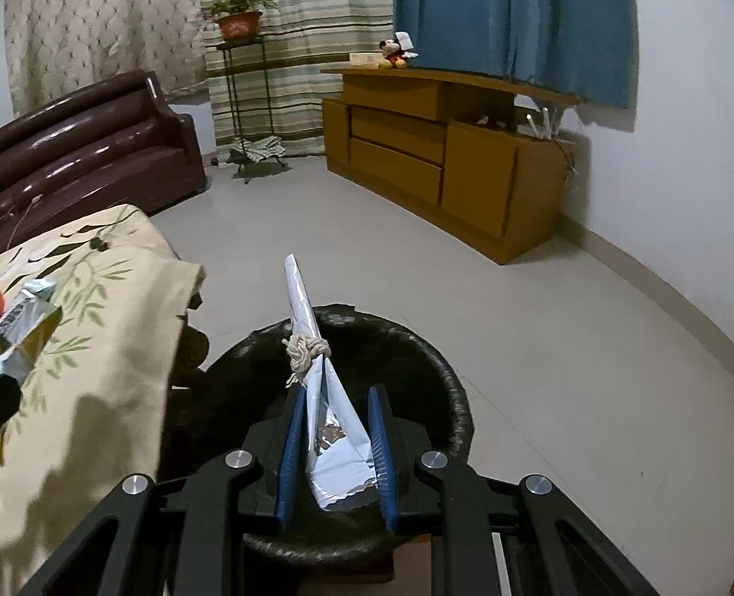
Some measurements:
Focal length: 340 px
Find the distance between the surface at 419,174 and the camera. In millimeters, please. 1434 mm
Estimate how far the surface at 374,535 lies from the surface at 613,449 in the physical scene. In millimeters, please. 830 mm
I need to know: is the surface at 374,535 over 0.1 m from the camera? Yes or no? Yes
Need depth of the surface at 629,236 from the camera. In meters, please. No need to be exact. 1.17 m
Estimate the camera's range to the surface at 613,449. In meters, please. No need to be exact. 0.66 m
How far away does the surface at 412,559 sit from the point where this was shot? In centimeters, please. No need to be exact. 50 cm
